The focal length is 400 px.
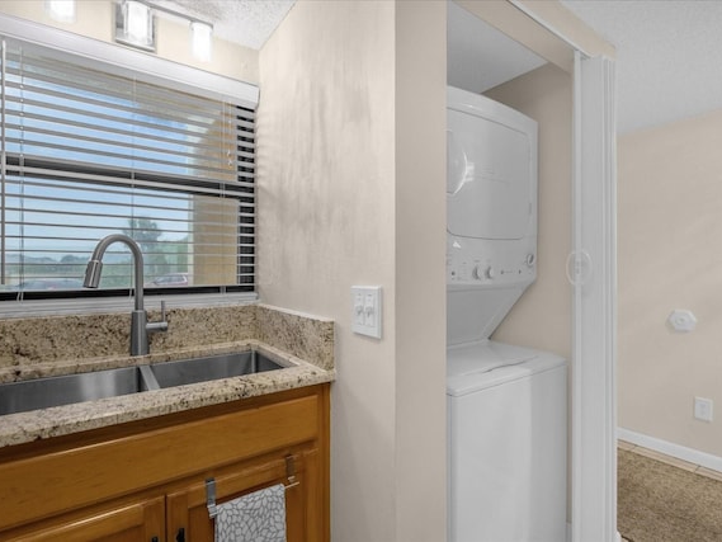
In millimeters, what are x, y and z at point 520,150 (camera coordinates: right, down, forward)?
(707, -532, 1752)

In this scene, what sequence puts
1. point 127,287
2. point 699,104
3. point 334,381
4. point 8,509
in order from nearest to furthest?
point 8,509 → point 334,381 → point 127,287 → point 699,104

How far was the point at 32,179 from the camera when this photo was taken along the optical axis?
1449 mm

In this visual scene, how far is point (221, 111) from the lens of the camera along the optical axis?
5.98ft

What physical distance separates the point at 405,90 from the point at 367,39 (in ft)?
0.75

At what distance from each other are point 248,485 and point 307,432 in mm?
226

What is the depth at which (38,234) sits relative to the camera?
1471 millimetres

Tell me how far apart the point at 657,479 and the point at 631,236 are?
1603 mm

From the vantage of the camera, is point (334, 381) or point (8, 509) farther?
point (334, 381)

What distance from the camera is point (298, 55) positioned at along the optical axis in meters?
1.54

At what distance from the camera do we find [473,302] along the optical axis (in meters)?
1.75

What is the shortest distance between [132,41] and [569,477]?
8.33 feet

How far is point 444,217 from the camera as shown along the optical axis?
1166mm

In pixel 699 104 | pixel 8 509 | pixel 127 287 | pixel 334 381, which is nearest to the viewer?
pixel 8 509

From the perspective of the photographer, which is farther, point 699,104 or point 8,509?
point 699,104

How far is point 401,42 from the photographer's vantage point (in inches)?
41.7

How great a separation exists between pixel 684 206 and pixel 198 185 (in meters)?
3.00

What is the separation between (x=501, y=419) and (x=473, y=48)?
1515mm

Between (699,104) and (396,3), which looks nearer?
(396,3)

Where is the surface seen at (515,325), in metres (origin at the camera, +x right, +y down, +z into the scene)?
(0.77, 0.27, 1.98)

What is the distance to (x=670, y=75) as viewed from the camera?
6.77 feet

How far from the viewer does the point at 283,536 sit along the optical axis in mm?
1224

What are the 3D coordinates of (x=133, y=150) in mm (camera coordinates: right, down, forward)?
(-916, -488, 1643)
